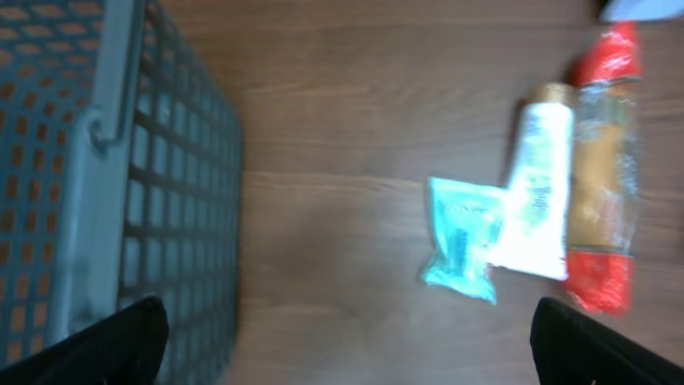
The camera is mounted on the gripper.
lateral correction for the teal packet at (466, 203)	right
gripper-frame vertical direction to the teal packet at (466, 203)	down
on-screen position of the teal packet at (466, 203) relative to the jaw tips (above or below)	above
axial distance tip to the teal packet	11.2 inches
